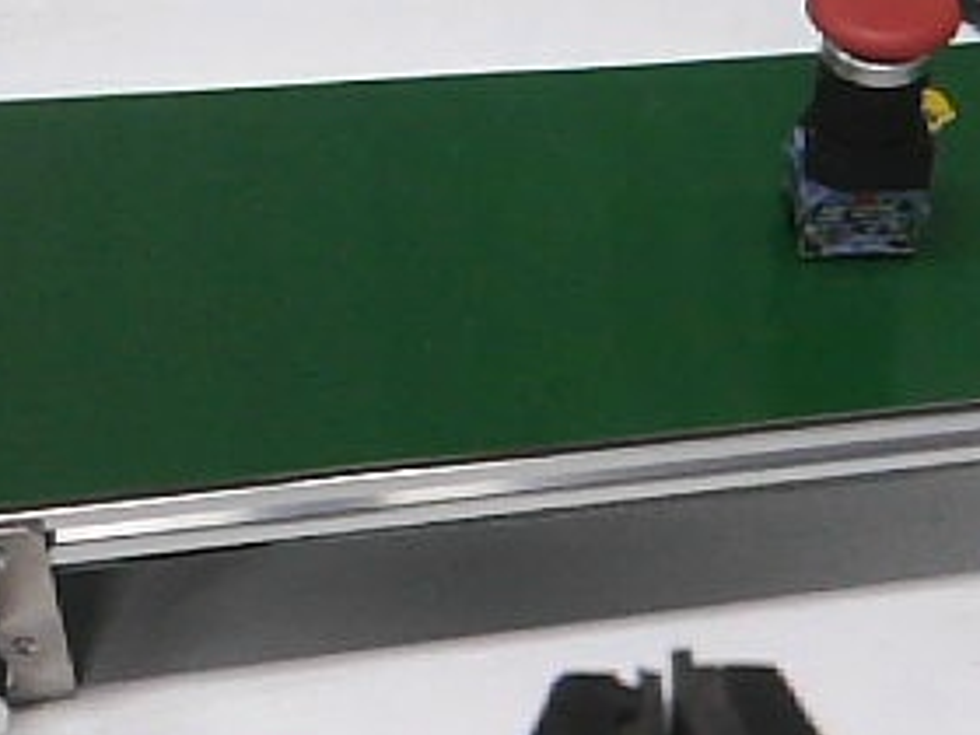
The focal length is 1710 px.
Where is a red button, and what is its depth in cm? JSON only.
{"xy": [883, 8], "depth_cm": 41.7}
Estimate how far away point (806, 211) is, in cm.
45.0
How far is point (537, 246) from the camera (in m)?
0.458
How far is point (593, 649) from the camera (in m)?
0.455
